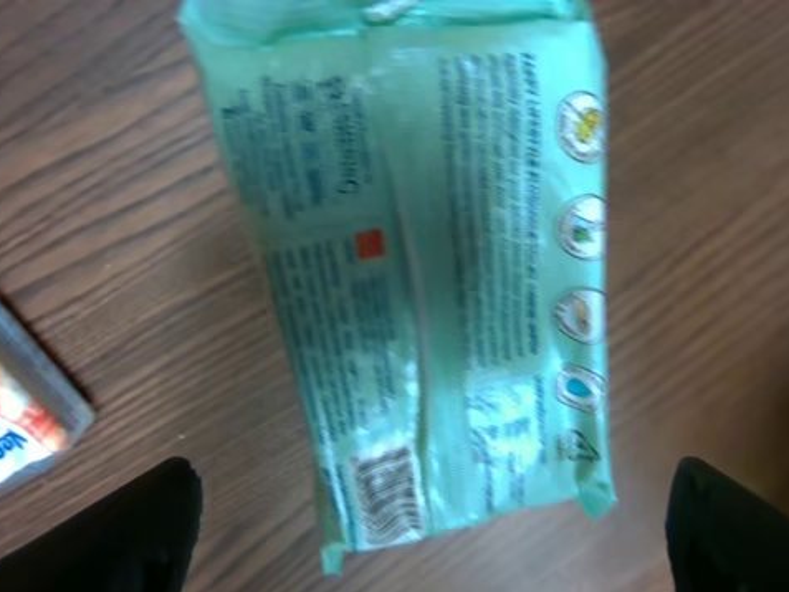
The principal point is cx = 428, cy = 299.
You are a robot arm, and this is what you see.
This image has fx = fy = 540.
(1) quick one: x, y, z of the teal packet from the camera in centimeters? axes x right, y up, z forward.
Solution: (-0.3, 3.2, 9.3)
